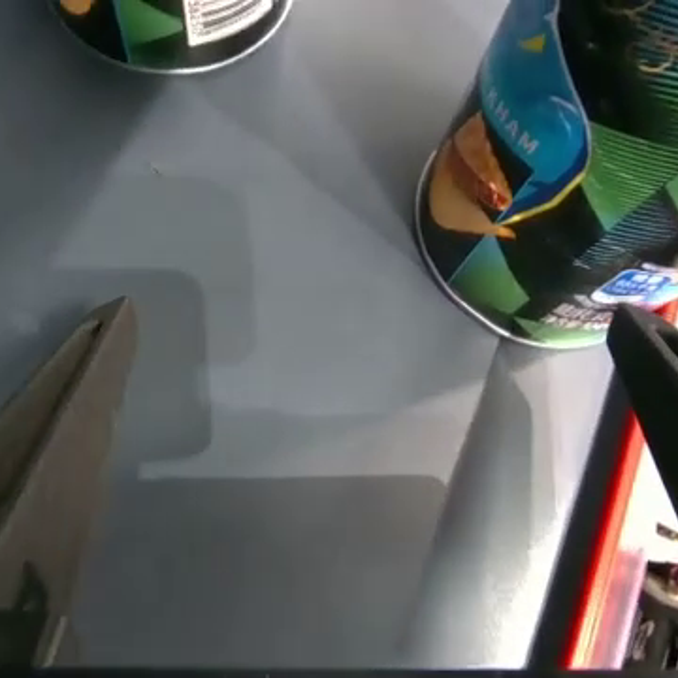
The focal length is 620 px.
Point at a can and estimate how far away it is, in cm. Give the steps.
Position in the image: (162, 36)
Endpoints: (78, 36), (270, 36)
Span in pixels = 270 - 78 = 192 px
Physical span ~ 5.1 cm
Depth = focal length * physical span / span in pixels = 620 * 5.1 / 192 = 16.5 cm
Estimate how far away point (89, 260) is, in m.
0.156
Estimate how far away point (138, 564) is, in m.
0.138
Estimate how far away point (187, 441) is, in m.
0.147
